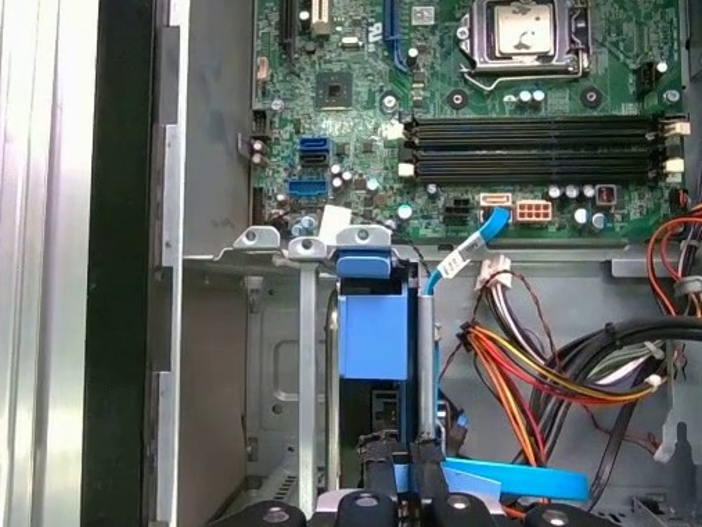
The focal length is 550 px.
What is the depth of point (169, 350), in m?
0.170
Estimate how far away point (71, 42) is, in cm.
36.1
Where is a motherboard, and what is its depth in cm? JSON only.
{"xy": [457, 70], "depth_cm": 32.0}
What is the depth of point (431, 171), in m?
0.310
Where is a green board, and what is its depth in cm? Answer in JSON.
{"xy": [636, 4], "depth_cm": 31.3}
